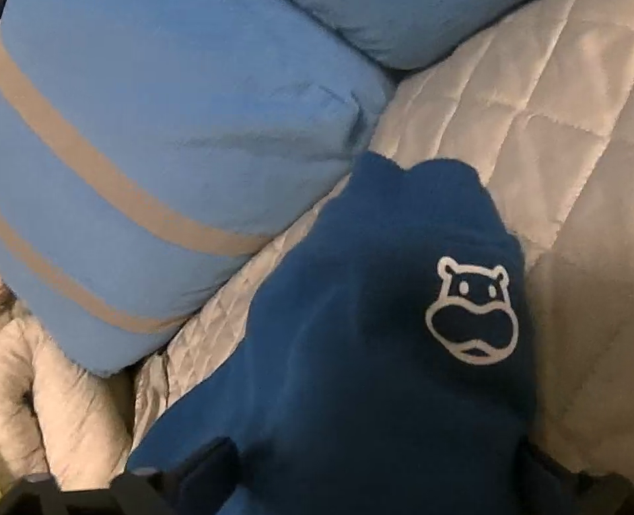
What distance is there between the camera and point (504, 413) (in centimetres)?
11.4

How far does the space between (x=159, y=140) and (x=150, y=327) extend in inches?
9.75

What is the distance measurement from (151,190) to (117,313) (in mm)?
189

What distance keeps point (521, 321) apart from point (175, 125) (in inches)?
9.66

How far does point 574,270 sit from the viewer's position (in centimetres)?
14.8

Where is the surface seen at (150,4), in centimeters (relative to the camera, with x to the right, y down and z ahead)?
(-10.4, -15.7, 26.4)

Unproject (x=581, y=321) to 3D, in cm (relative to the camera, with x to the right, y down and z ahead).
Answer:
(8.3, 1.8, 13.9)

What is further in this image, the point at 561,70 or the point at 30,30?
the point at 30,30

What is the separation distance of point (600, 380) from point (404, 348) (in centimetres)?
6.2

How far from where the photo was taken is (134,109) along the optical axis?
30.3 cm

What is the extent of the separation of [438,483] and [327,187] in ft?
0.756

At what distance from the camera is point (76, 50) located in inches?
11.57

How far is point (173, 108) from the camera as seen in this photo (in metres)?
0.292

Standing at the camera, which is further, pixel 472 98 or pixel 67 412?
pixel 67 412

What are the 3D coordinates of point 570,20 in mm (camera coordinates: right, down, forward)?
(113, -116, 191)

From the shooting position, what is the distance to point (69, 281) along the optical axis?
451 mm

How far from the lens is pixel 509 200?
0.186 metres

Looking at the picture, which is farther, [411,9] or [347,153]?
[347,153]

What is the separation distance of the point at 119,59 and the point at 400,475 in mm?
296

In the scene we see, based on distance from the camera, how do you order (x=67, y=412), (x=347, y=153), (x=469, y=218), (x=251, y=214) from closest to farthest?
(x=469, y=218) → (x=347, y=153) → (x=251, y=214) → (x=67, y=412)

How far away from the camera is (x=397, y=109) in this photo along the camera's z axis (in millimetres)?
282

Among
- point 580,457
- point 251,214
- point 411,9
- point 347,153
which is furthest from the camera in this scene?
point 251,214

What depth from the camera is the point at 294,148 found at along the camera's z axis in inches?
11.32
